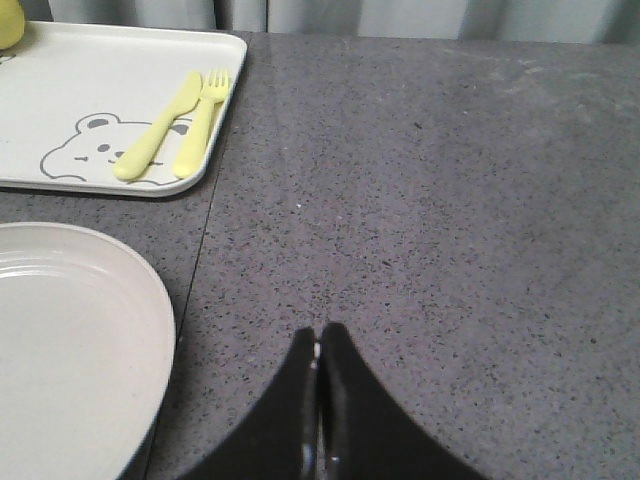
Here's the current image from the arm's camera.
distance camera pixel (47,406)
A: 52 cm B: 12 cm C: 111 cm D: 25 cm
D: 25 cm
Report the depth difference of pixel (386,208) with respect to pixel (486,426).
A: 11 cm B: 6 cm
A: 11 cm
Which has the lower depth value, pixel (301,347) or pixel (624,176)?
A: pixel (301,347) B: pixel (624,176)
A: pixel (301,347)
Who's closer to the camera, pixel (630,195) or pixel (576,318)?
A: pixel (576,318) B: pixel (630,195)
A: pixel (576,318)
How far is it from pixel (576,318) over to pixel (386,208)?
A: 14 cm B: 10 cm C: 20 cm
A: 14 cm
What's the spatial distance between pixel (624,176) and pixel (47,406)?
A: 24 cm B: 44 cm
B: 44 cm
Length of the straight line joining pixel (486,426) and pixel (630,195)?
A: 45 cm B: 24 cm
B: 24 cm
